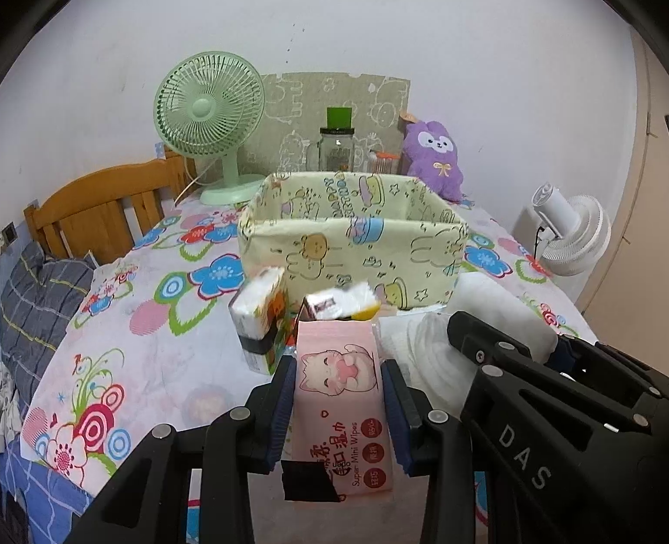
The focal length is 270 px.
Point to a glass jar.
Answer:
(335,147)

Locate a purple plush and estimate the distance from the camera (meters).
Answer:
(435, 152), 0.535 meters

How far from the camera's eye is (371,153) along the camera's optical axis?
0.587 metres

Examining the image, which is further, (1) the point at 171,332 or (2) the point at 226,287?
(2) the point at 226,287

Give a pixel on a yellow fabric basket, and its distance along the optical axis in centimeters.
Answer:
[354,243], 20.9 centimeters

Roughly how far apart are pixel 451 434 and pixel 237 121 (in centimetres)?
50.5

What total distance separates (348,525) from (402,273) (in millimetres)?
202

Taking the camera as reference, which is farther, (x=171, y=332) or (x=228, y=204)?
(x=228, y=204)

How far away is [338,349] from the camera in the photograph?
0.124m

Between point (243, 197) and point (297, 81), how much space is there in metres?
0.328

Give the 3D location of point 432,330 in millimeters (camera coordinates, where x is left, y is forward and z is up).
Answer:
(-52, 131, -30)

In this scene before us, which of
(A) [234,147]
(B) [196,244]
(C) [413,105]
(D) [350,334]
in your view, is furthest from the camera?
(C) [413,105]

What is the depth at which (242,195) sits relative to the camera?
51.8 centimetres

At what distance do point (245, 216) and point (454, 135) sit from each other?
0.659 m

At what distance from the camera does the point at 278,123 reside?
1.938 feet

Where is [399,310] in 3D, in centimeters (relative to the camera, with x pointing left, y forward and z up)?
(-6.4, 25.6, -3.7)

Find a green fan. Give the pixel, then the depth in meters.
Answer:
(207, 118), 0.372 meters

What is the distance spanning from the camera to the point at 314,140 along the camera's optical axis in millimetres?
623

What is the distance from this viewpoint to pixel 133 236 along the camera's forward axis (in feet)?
2.328

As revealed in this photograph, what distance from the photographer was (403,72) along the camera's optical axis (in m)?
0.517

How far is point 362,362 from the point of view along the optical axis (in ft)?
0.387
